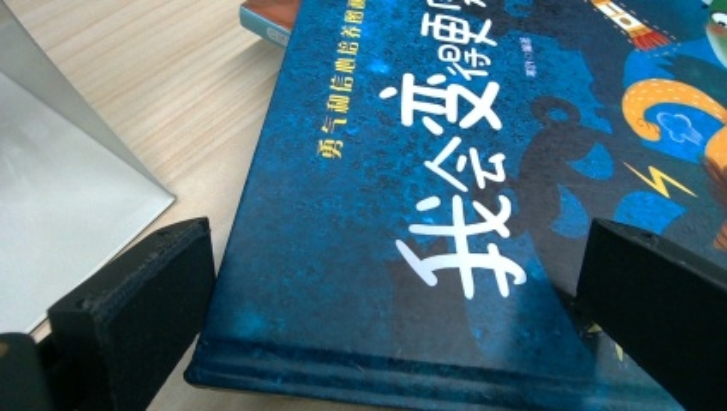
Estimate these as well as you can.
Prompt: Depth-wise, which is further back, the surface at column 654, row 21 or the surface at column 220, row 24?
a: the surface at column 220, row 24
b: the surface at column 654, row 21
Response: a

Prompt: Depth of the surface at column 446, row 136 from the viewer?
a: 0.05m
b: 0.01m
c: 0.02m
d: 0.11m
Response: d

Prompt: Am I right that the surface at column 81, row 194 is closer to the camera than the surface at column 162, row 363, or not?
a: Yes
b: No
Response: b

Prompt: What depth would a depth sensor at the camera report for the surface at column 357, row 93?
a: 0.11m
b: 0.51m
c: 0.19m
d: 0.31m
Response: a

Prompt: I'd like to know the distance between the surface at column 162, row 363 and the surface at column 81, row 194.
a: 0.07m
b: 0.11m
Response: b

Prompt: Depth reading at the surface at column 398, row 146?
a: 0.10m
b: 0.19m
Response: a

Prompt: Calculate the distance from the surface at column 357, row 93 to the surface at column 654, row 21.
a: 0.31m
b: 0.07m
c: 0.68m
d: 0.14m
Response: d

